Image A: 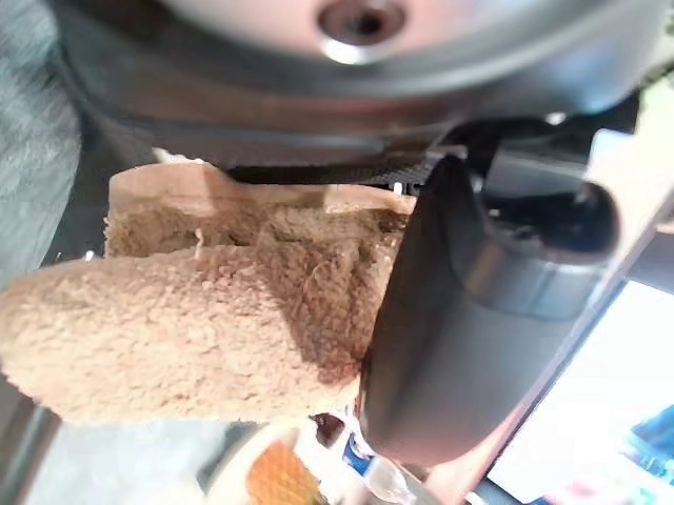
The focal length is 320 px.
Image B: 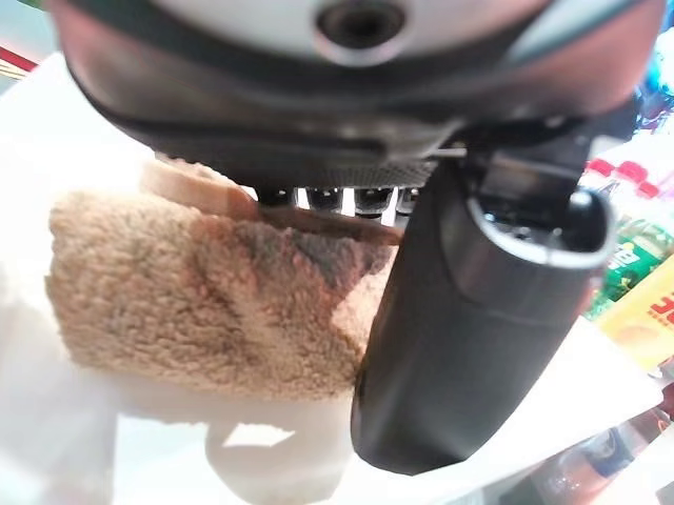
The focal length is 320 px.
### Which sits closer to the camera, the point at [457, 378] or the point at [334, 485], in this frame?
the point at [457, 378]

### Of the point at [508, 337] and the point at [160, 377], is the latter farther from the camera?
yes

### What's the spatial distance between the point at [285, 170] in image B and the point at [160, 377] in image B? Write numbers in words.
eight centimetres

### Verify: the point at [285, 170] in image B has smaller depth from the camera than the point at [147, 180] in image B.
yes

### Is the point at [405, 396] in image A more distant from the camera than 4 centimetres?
yes

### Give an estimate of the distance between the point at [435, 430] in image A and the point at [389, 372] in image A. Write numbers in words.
two centimetres

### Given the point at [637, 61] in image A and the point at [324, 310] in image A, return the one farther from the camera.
the point at [324, 310] in image A

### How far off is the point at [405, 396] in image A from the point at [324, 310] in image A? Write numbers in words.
three centimetres

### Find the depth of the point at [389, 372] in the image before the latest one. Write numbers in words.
nine centimetres

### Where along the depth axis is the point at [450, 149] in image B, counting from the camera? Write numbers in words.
six centimetres

